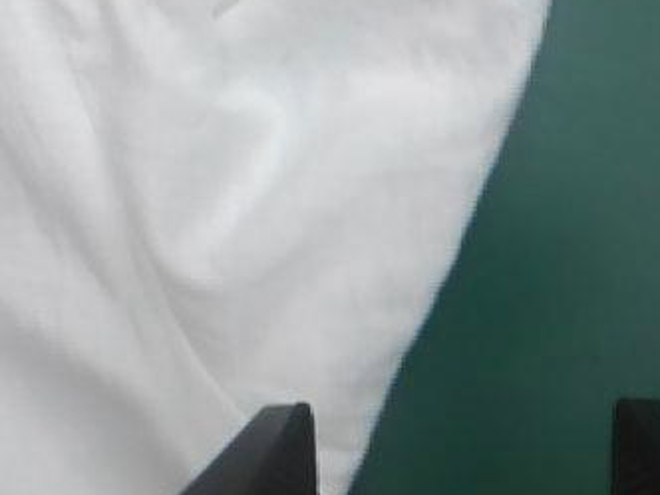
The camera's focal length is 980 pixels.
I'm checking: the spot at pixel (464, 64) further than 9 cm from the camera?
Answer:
yes
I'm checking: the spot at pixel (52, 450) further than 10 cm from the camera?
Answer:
yes
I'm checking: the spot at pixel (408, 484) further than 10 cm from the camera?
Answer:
yes
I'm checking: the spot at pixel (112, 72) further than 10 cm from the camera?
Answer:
yes
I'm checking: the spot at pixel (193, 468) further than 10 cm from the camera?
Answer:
yes
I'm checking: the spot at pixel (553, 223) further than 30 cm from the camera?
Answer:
no
